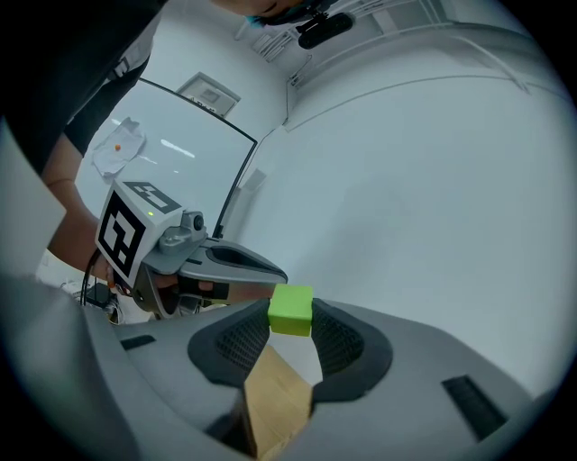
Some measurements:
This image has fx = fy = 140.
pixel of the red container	Not visible.
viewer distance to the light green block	9.9 cm.
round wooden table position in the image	No round wooden table in view.
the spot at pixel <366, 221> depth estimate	39.0 cm.
